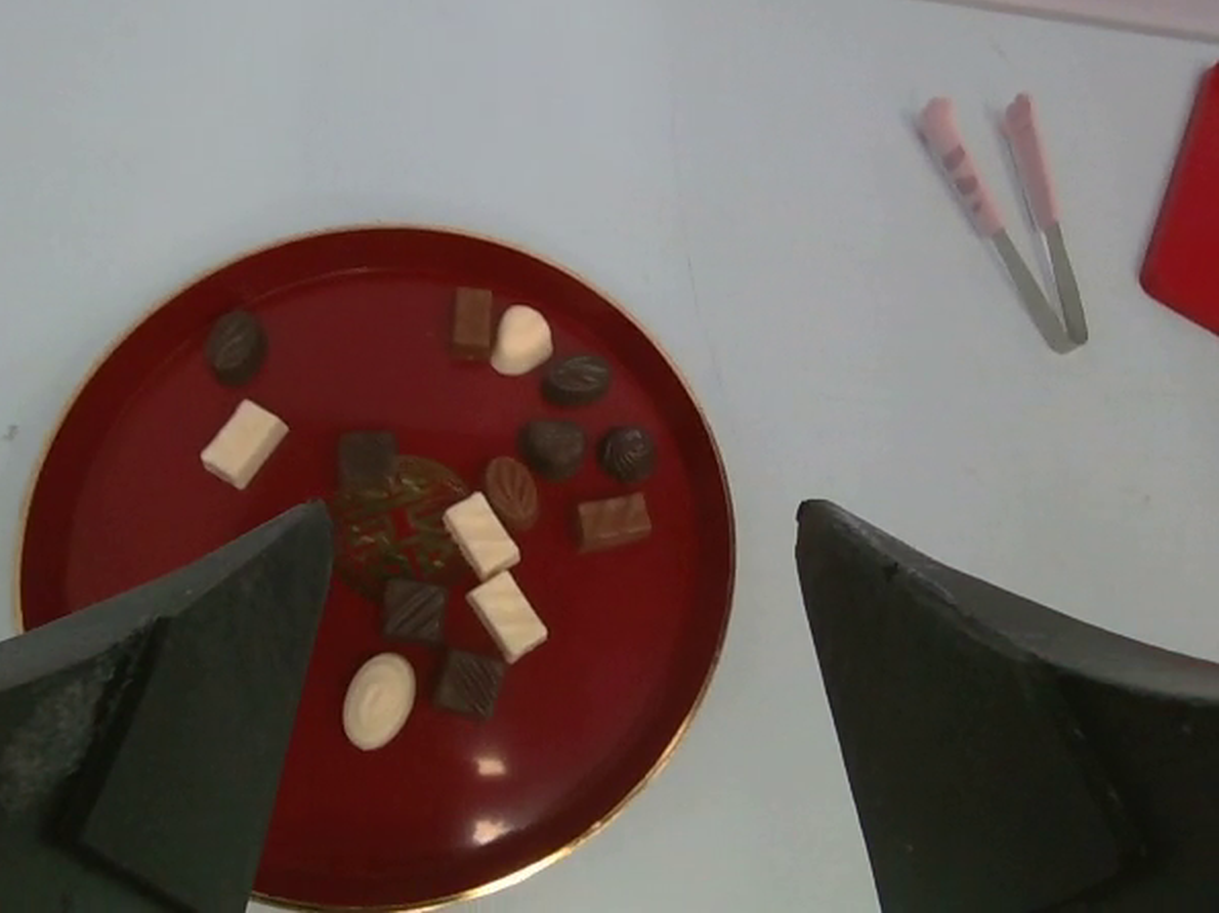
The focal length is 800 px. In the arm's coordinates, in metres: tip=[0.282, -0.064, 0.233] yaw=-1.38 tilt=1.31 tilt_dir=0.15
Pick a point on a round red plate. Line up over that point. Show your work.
Round red plate: pixel (134, 566)
Going straight down, the gripper lands at: (490, 671)
Error right in the image ≈ -0.154 m
Error up in the image ≈ 0.043 m
Image right, in the arm's axes = (cos(yaw), sin(yaw)) = (cos(-1.38), sin(-1.38)) = (0.190, -0.982)
Image up, in the arm's axes = (-sin(yaw), cos(yaw)) = (0.982, 0.190)
Move = error right · image right + error up · image up = -0.154 · (0.190, -0.982) + 0.043 · (0.982, 0.190) = (0.013, 0.159) m
New position = tip + move = (0.282, -0.064) + (0.013, 0.159) = (0.295, 0.095) m
Length of the move = √(0.013² + 0.159²) = 0.160 m
Lined up already (within 0.02 m)? 0.160 ≥ 0.02, so no
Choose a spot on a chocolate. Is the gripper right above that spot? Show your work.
Chocolate: pixel (482, 537)
Going straight down, the gripper lands at: (490, 671)
Error right in the image ≈ -0.006 m
Error up in the image ≈ 0.057 m
Image right, in the arm's axes = (cos(yaw), sin(yaw)) = (cos(-1.38), sin(-1.38)) = (0.190, -0.982)
Image up, in the arm's axes = (-sin(yaw), cos(yaw)) = (0.982, 0.190)
Move = error right · image right + error up · image up = -0.006 · (0.190, -0.982) + 0.057 · (0.982, 0.190) = (0.055, 0.017) m
New position = tip + move = (0.282, -0.064) + (0.055, 0.017) = (0.337, -0.047) m
Length of the move = √(0.055² + 0.017²) = 0.058 m
Lined up (within 0.02 m)? 0.058 ≥ 0.02, so no
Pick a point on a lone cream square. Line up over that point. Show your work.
Lone cream square: pixel (244, 443)
Going straight down, the gripper lands at: (490, 671)
Error right in the image ≈ -0.113 m
Error up in the image ≈ 0.095 m
Image right, in the arm's axes = (cos(yaw), sin(yaw)) = (cos(-1.38), sin(-1.38)) = (0.190, -0.982)
Image up, in the arm's axes = (-sin(yaw), cos(yaw)) = (0.982, 0.190)
Move = error right · image right + error up · image up = -0.113 · (0.190, -0.982) + 0.095 · (0.982, 0.190) = (0.072, 0.129) m
New position = tip + move = (0.282, -0.064) + (0.072, 0.129) = (0.354, 0.065) m
Length of the move = √(0.072² + 0.129²) = 0.148 m
Lined up already (within 0.02 m)? 0.148 ≥ 0.02, so no
